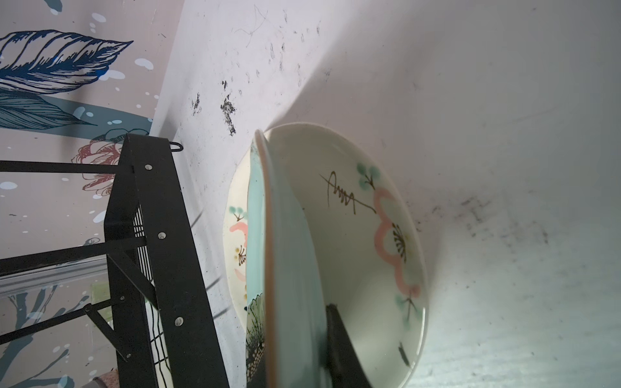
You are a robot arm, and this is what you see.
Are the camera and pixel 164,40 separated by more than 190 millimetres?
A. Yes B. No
A.

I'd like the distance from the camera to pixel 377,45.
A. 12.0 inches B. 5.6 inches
B.

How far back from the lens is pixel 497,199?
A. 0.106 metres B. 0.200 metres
A.

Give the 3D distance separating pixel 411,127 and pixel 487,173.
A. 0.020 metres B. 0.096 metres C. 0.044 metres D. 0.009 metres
C.

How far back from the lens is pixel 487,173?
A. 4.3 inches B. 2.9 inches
A.

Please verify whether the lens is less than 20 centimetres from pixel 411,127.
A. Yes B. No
A.

